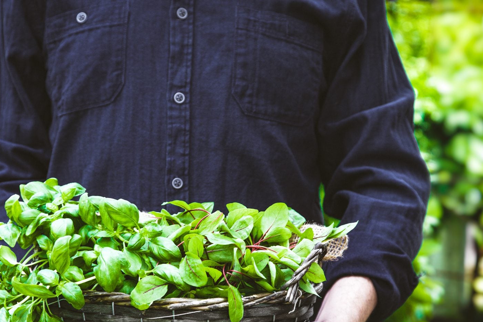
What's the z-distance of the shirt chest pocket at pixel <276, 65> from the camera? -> Along the camera's viewing axis, the shirt chest pocket at pixel <276, 65> is 1067 mm out.
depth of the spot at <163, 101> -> The picture puts the spot at <163, 101> at a depth of 1058 mm.
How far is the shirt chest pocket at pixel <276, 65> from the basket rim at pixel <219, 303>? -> A string stretched from the shirt chest pocket at pixel <276, 65> to the basket rim at pixel <219, 303> would measure 426 mm.
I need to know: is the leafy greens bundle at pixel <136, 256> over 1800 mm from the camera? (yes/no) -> no
